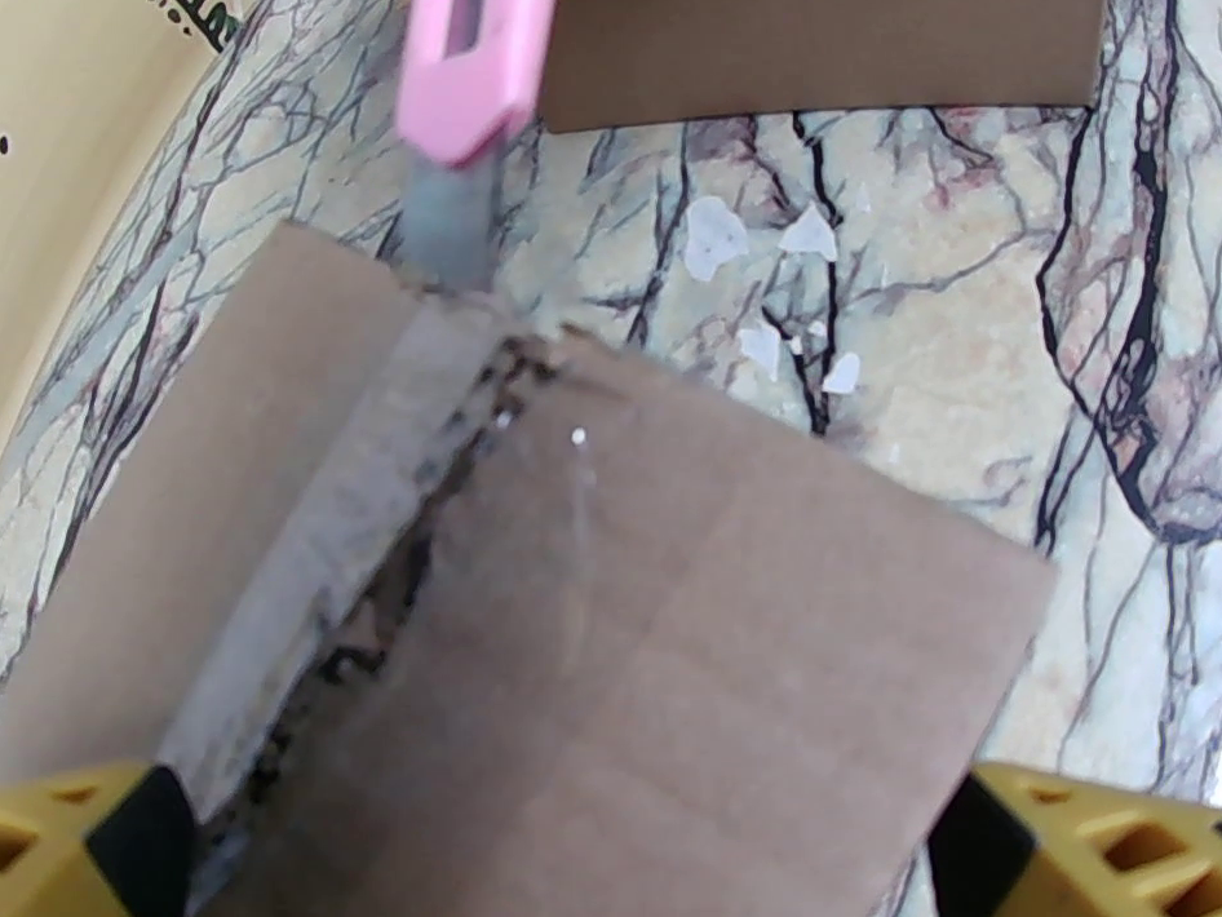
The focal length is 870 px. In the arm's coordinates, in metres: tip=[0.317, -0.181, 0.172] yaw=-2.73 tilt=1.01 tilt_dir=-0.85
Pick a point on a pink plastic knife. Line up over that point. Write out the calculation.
Pink plastic knife: pixel (483, 25)
Where the gripper would land: (516, 797)
Error right in the picture ≈ 0.004 m
Error up in the picture ≈ 0.103 m
Picture right, in the arm's axes = (cos(yaw), sin(yaw)) = (cos(-2.73), sin(-2.73)) = (-0.916, -0.400)
Picture up, in the arm's axes = (-sin(yaw), cos(yaw)) = (0.400, -0.916)
Move = error right · picture right + error up · picture up = 0.004 · (-0.916, -0.400) + 0.103 · (0.400, -0.916) = (0.038, -0.096) m
Goal = tip + move = (0.317, -0.181) + (0.038, -0.096) = (0.355, -0.277) m
Distance to move = √(0.038² + (-0.096)²) = 0.103 m
Lined up to begin with (within 0.02 m)? 0.103 ≥ 0.02, so no
